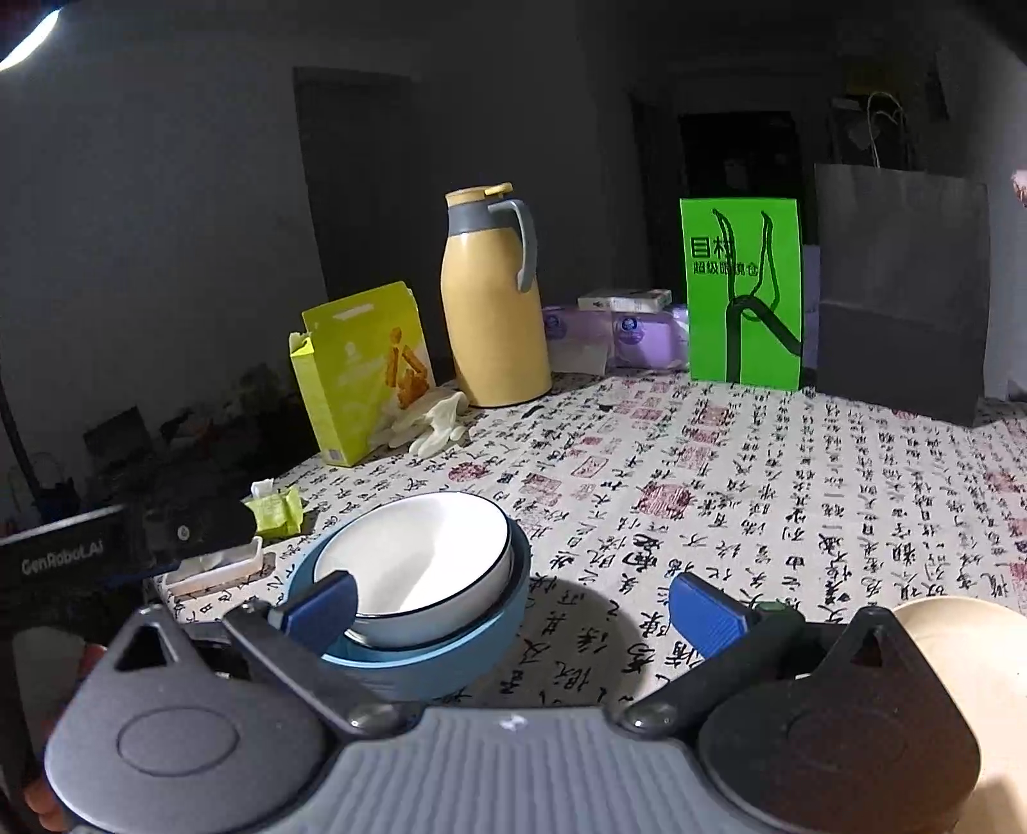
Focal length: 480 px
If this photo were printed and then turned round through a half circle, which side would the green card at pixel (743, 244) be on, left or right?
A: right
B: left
B: left

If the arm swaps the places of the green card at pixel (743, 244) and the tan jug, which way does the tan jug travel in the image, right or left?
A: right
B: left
A: right

